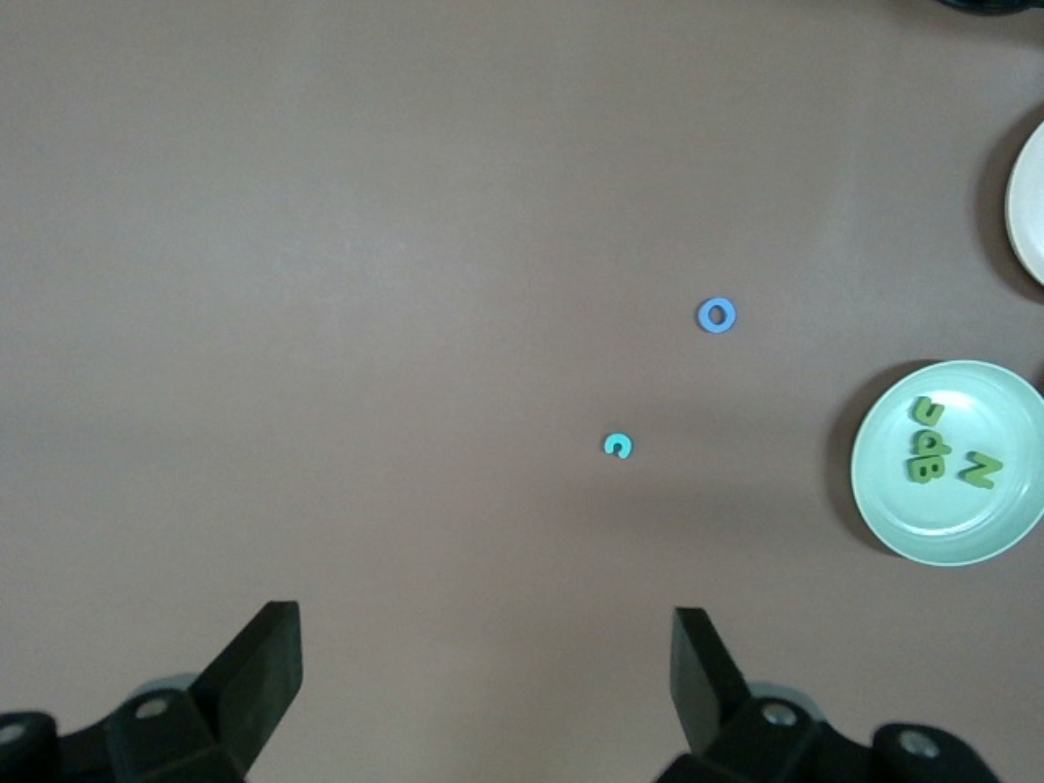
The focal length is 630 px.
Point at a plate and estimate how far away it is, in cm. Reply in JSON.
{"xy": [948, 452], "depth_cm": 60.1}
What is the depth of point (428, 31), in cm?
57.3
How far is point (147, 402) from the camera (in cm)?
60.7
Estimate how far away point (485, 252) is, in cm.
59.3
